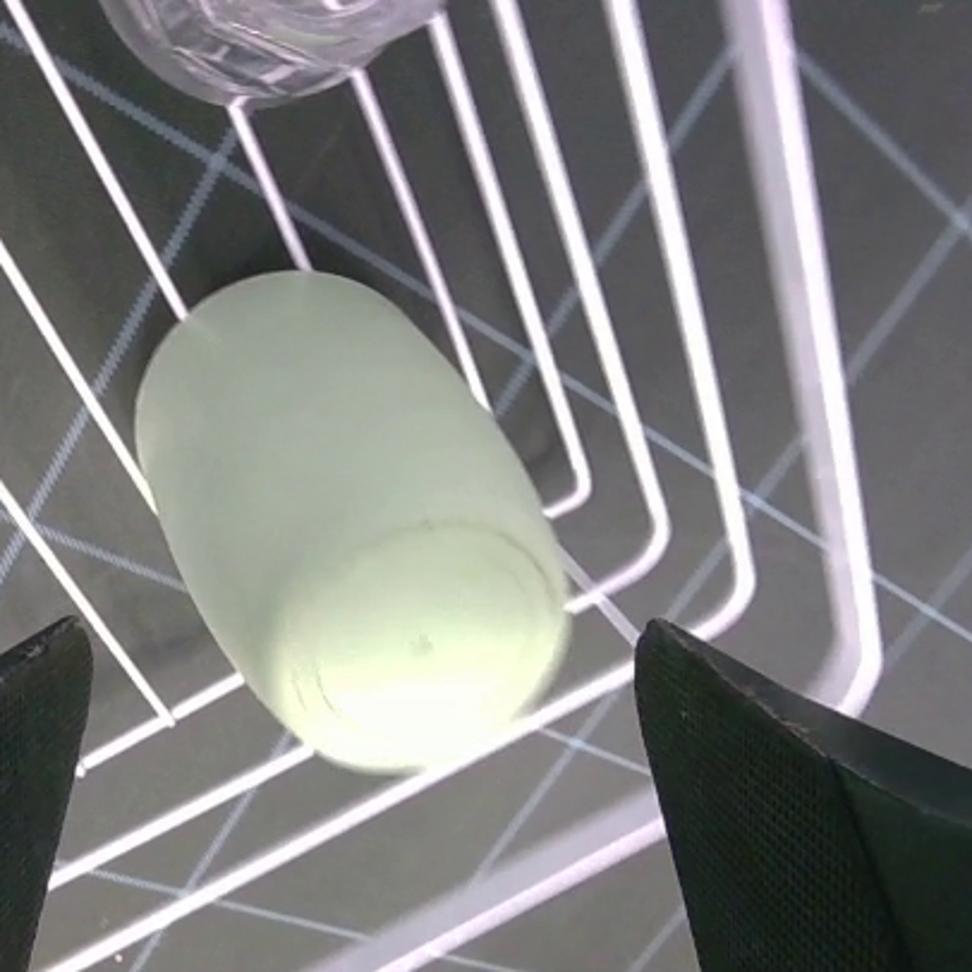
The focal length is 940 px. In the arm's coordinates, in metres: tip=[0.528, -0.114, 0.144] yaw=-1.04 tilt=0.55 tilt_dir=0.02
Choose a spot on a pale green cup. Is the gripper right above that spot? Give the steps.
Pale green cup: pixel (357, 527)
Spot straight below the gripper: (361, 647)
Error right in the picture: about 0.000 m
Error up in the picture: about 0.018 m
Picture right, in the arm's axes = (cos(yaw), sin(yaw)) = (cos(-1.04), sin(-1.04)) = (0.506, -0.862)
Picture up, in the arm's axes = (-sin(yaw), cos(yaw)) = (0.862, 0.506)
Move = error right * picture right + error up * picture up = 0.000 * (0.506, -0.862) + 0.018 * (0.862, 0.506) = (0.016, 0.009) m
Goal = tip + move = (0.528, -0.114) + (0.016, 0.009) = (0.544, -0.105) m
Length of the move = sqrt(0.016^2 + 0.009^2) = 0.018 m
Lined up (within 0.02 m)? 0.018 < 0.02, so yes
